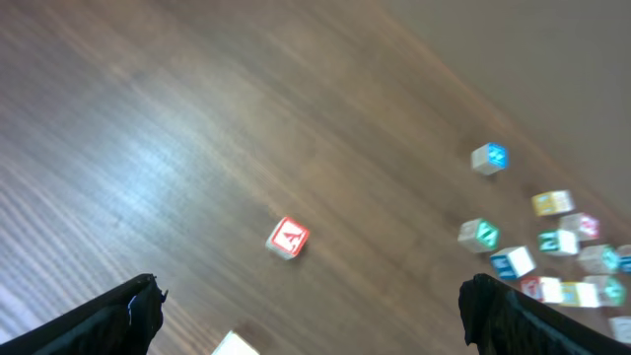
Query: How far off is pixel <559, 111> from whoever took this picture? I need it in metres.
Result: roughly 0.466 metres
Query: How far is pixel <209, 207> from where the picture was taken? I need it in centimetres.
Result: roughly 32.6 centimetres
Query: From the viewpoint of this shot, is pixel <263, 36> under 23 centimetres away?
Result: no
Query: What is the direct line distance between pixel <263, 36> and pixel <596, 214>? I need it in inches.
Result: roughly 22.9 inches
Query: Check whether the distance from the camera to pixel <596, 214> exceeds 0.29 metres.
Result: yes
